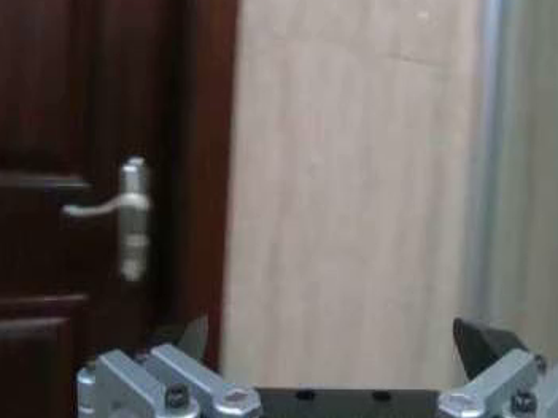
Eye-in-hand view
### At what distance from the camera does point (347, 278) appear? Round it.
91 centimetres

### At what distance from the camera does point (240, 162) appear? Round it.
82 centimetres

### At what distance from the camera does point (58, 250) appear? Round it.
81 centimetres

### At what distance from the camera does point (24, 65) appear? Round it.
77 centimetres

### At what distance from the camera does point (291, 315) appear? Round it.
87 centimetres

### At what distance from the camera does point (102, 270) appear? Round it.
84 centimetres

